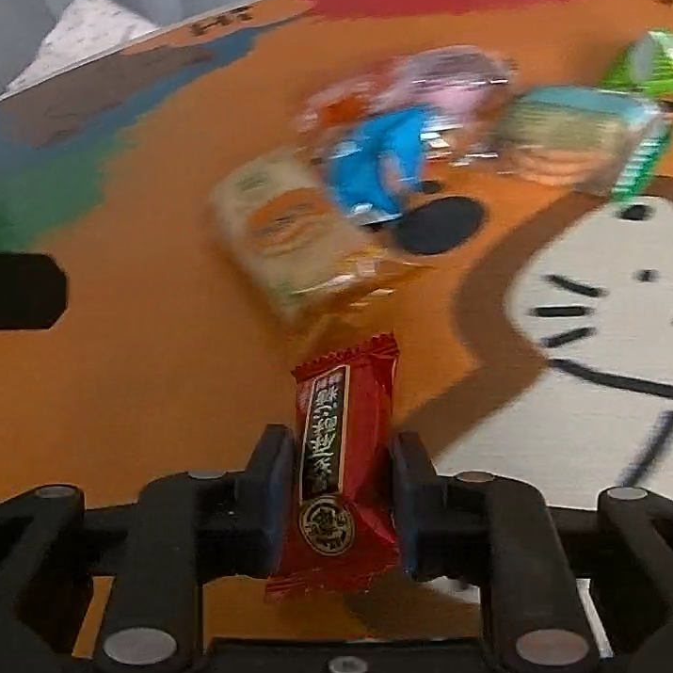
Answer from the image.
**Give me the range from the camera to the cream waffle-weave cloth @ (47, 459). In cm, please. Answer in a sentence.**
There isn't a cream waffle-weave cloth in this view.

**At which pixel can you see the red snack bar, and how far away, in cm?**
(343, 460), 12 cm

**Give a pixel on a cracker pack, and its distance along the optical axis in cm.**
(296, 234), 21 cm

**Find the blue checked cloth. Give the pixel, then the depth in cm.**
I don't see a blue checked cloth.

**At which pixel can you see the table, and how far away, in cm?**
(159, 408), 21 cm

